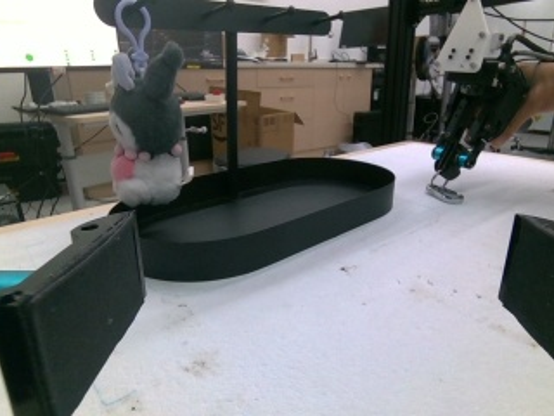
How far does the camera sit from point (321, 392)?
0.550 ft

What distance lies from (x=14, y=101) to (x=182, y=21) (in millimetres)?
2883

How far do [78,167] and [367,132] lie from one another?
7.496 feet

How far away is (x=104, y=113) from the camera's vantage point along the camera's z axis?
1.390 m

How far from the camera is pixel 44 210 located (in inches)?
93.65

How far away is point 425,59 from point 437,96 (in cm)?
35.0

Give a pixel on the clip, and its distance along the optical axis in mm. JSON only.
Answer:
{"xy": [444, 193], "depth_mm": 415}

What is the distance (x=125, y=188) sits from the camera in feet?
0.988

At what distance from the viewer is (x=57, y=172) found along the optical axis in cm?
249.9

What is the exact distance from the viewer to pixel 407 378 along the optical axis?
6.84 inches

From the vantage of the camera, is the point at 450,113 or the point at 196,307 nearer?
the point at 196,307

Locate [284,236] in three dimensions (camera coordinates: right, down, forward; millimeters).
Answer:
(6, 21, 283)

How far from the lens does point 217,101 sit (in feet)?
6.047

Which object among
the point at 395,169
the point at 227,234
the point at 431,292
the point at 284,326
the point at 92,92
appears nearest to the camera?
the point at 284,326

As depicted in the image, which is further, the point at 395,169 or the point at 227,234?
the point at 395,169

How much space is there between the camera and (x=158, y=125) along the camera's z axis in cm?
29.6

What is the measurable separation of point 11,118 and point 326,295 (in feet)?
10.006

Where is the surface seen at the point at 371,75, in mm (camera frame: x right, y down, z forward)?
(889, -1245, 3508)
